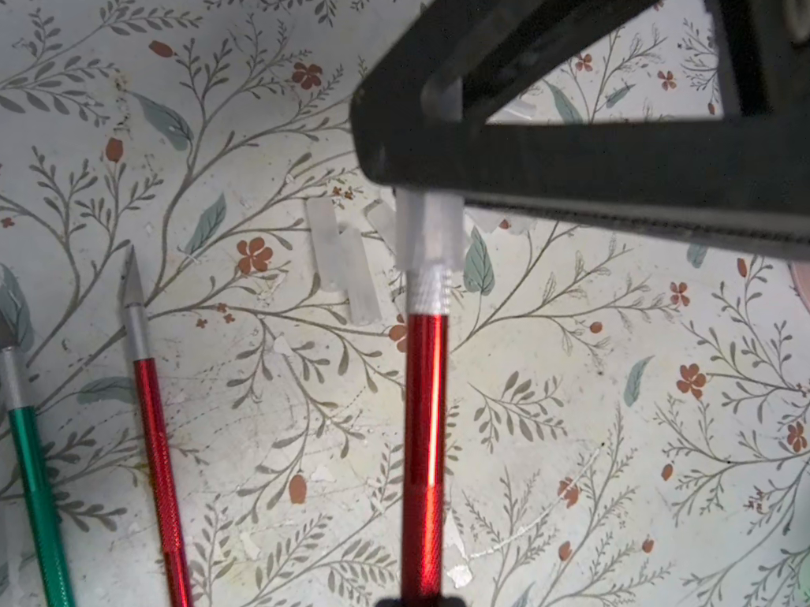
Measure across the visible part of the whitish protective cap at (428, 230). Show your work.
Real span ≈ 1.1 cm
Edge pixels: (396, 230), (463, 232)
Apparent span = √((463 − 396)² + (232 − 230)²) = 67 px
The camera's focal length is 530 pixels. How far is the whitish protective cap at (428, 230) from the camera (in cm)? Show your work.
Distance = focal length × real span ÷ apparent span = 530 × 1.1 ÷ 67 = 8.7 cm
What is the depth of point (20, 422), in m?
0.184
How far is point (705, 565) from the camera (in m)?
0.269
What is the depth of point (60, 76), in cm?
21.8
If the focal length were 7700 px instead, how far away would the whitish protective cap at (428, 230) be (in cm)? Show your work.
Distance = focal length × real span ÷ apparent span = 7700 × 1.1 ÷ 67 = 126.4 cm
